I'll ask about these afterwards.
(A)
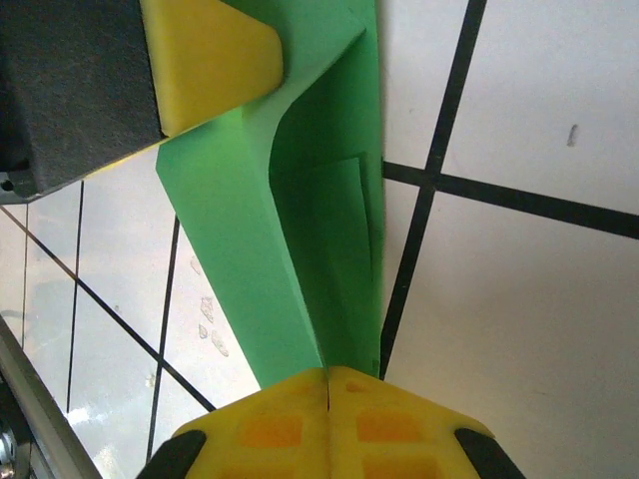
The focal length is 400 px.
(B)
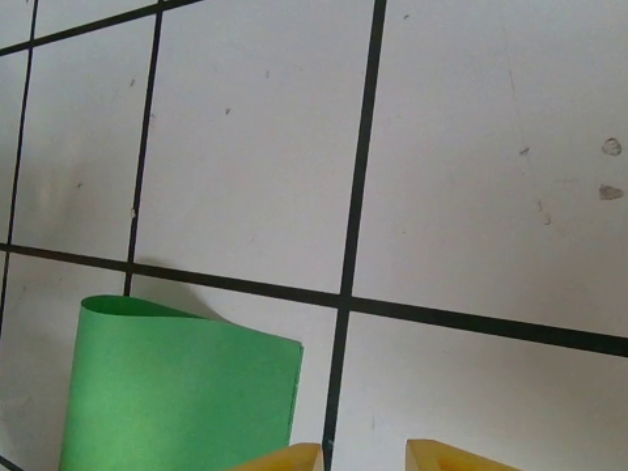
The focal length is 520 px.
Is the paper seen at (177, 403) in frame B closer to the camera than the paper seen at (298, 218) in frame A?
No
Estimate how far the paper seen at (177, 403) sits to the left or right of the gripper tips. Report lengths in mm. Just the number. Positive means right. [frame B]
-60
